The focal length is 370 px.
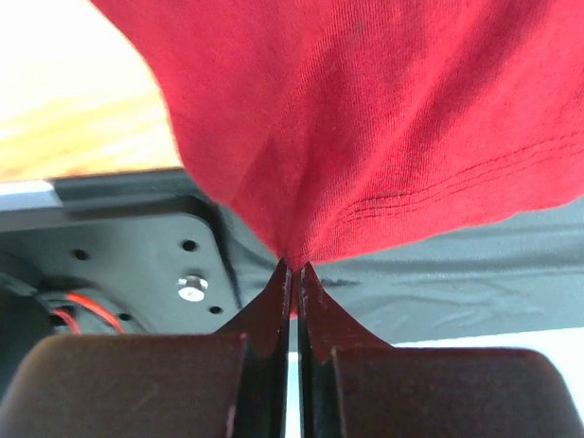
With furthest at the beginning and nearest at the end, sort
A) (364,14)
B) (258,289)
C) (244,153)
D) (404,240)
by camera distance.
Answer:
(258,289) > (404,240) > (244,153) > (364,14)

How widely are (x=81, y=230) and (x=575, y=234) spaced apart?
18.8 cm

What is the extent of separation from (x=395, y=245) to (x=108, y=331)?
0.135 m

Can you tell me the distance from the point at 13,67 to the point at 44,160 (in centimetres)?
2.9

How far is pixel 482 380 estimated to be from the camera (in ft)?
0.102

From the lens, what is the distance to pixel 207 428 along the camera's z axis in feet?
0.095

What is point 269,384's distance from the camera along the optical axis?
48 millimetres

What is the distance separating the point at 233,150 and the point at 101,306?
9.9cm

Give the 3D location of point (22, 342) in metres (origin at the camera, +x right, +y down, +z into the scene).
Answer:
(-0.096, 0.044, 0.131)

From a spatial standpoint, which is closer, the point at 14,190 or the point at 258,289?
the point at 14,190

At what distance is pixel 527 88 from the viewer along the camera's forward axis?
10.6 cm

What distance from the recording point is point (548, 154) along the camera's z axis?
4.71 inches

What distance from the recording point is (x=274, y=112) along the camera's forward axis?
10.7 cm

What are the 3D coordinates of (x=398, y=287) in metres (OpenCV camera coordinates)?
(0.047, 0.030, 0.161)

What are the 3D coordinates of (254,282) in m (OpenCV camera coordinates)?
(-0.016, 0.027, 0.159)

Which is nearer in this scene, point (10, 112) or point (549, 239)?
point (10, 112)

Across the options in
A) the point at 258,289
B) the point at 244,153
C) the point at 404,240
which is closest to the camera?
the point at 244,153

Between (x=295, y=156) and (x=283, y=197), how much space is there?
15 mm

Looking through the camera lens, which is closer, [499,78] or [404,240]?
[499,78]

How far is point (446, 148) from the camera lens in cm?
11.5

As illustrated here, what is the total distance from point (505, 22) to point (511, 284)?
0.115m

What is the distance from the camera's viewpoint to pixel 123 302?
159mm

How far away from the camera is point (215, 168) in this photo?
0.382 ft
